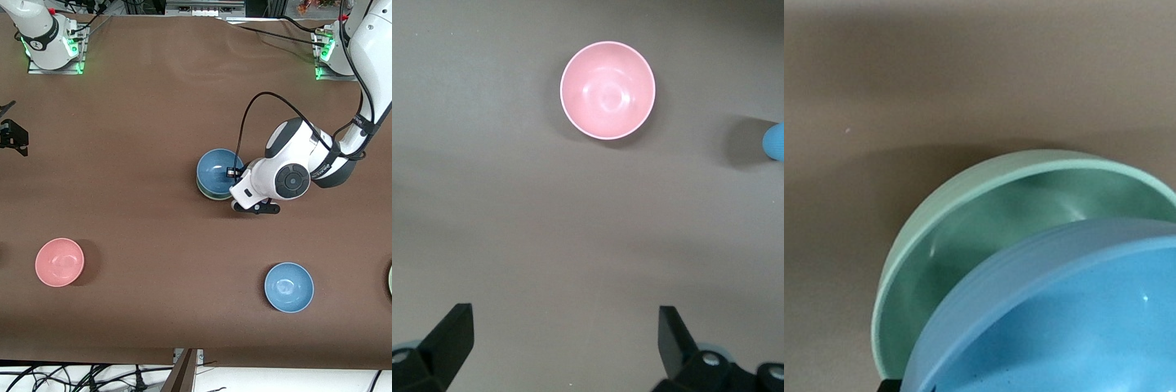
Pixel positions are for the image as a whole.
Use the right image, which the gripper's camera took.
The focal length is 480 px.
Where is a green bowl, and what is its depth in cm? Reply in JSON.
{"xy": [948, 253], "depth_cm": 22.6}
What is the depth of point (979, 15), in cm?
18.8
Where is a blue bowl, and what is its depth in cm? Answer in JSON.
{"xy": [1127, 359], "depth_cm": 17.8}
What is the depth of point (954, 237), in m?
0.22
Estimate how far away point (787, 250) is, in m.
0.22
